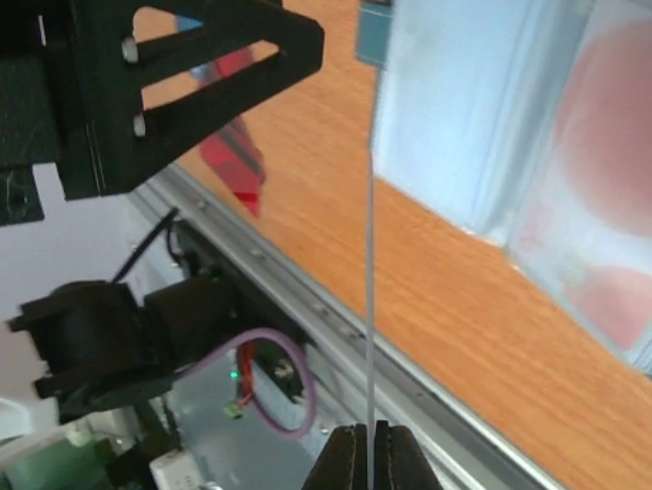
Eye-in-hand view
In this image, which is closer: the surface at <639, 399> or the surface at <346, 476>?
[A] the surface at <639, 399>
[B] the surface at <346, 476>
B
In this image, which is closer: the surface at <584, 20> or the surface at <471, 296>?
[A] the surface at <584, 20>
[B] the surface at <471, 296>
A
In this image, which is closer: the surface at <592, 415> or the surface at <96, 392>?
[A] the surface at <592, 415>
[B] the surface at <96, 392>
A
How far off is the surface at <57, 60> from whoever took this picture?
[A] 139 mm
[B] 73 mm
A
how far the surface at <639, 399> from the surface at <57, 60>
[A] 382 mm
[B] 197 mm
B
